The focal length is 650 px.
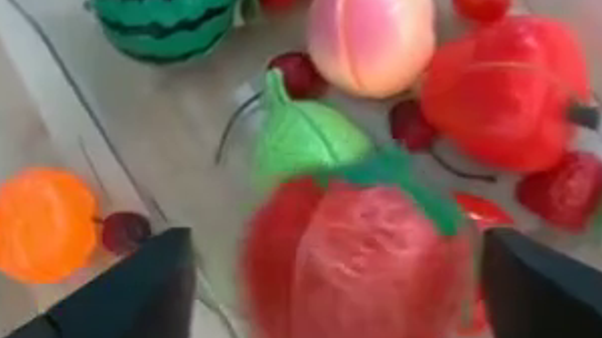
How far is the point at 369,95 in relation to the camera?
260 millimetres

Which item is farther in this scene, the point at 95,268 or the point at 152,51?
the point at 95,268

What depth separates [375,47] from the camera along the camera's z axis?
0.250 m

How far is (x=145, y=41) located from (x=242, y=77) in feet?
0.182

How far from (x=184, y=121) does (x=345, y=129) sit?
0.306 feet

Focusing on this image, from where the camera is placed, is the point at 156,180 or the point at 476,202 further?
the point at 156,180

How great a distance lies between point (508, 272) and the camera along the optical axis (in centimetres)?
9.7

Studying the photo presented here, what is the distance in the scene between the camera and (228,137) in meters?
0.306

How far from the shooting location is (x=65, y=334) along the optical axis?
69mm

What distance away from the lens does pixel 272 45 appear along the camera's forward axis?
30.4 cm

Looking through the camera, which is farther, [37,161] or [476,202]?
[37,161]

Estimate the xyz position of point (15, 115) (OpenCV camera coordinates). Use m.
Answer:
(-0.144, -0.027, 0.329)

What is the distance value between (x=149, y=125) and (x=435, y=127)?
0.450ft

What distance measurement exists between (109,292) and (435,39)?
209mm

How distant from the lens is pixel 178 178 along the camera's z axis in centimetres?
30.9

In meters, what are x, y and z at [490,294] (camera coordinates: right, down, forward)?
(0.030, 0.020, 0.105)

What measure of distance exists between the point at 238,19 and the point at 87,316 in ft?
0.739

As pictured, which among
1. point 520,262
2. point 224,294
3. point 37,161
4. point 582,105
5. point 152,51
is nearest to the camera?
point 520,262

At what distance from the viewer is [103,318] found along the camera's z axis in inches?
2.86

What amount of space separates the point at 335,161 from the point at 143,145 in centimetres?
11.0

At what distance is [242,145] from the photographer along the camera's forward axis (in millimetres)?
304

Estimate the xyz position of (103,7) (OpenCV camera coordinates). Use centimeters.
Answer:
(-8.1, -6.6, 26.6)

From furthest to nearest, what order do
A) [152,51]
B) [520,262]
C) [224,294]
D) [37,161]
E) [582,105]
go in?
[37,161] > [224,294] > [152,51] > [582,105] > [520,262]
